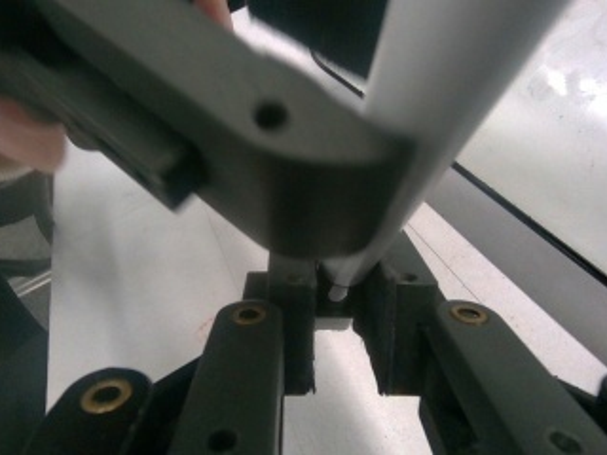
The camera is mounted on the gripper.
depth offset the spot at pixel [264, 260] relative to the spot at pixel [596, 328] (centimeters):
6.5
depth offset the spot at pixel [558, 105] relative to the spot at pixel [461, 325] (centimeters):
8.7
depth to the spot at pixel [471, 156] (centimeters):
17.9
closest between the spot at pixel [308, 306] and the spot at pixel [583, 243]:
spot at pixel [308, 306]
